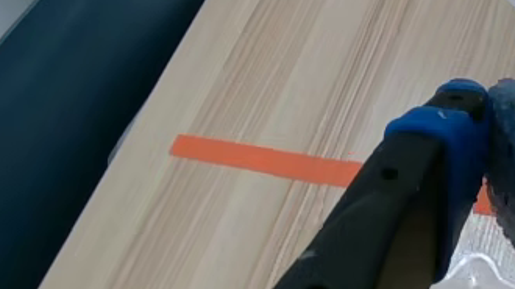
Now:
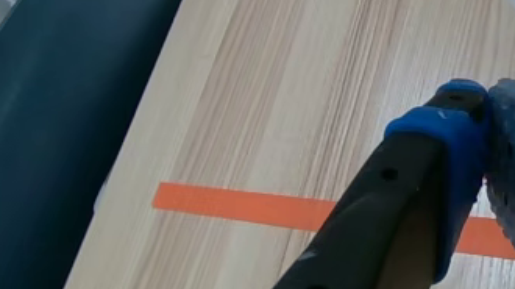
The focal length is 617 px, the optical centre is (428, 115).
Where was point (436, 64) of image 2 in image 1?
[436, 51]
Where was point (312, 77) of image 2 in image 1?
[327, 55]
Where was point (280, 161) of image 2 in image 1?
[289, 123]
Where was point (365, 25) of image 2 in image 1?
[378, 17]
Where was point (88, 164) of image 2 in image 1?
[110, 117]
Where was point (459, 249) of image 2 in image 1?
hidden
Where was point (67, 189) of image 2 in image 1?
[89, 137]
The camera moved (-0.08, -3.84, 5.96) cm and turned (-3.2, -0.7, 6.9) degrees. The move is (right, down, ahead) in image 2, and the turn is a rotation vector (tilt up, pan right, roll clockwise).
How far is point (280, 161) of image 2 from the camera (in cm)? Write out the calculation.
Match in image 1: (289, 123)
Lens distortion: small
With the camera's turn undone = (289, 123) rotated by (3.2, 0.7, -6.9) degrees = (297, 105)
Parallax in y = 105 - 161 = -56 px
Pixels from centre = 105 - 115 = -10 px
Depth = (focal length * move down - pixels from centre * move ahead) / parallax = (617 * (-3.84) - (-10) * 5.96) / (-56) = (-2369.28 - (-59.6)) / (-56) = -2309.68 / (-56) = 41.2 cm
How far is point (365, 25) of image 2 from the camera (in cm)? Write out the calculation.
Match in image 1: (378, 17)
Lens distortion: small
With the camera's turn undone = (378, 17) rotated by (3.2, 0.7, -6.9) degrees = (371, -12)
Parallax in y = -12 - 25 = -37 px
Pixels from centre = -12 - 115 = -127 px
Depth = (focal length * move down - pixels from centre * move ahead) / parallax = (617 * (-3.84) - (-127) * 5.96) / (-37) = (-2369.28 - (-756.92)) / (-37) = -1612.36 / (-37) = 43.6 cm
